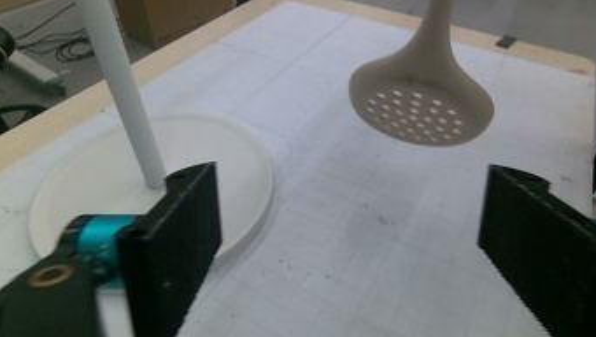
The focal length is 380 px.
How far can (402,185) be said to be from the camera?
1.190 feet

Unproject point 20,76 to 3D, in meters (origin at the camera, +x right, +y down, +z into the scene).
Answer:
(-1.212, -0.403, 1.704)

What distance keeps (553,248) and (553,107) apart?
47.4cm

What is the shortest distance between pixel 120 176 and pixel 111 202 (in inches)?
1.26

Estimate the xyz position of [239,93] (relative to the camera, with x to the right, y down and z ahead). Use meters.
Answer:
(-0.072, -0.092, 0.472)

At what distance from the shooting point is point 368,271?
0.975 ft

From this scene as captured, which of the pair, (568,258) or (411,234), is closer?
(568,258)

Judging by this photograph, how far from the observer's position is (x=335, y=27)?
614mm

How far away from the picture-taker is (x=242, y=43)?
570 mm

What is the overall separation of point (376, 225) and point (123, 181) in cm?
23.1

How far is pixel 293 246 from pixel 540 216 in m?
0.249

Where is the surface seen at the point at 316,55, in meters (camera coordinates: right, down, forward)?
(0.027, -0.162, 0.544)

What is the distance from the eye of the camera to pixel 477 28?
215.1cm

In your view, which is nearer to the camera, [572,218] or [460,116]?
[572,218]

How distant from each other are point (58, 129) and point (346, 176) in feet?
1.066

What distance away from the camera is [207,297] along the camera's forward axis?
28.3 cm

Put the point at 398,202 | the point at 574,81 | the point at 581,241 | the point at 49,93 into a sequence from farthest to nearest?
1. the point at 49,93
2. the point at 574,81
3. the point at 398,202
4. the point at 581,241

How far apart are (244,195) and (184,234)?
25.7cm

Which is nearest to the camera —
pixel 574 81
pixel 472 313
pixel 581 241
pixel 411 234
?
pixel 581 241

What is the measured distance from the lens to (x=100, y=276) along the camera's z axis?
73 mm

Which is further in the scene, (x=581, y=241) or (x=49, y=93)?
(x=49, y=93)

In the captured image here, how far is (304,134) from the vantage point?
0.417 metres

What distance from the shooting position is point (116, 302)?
28.0 cm
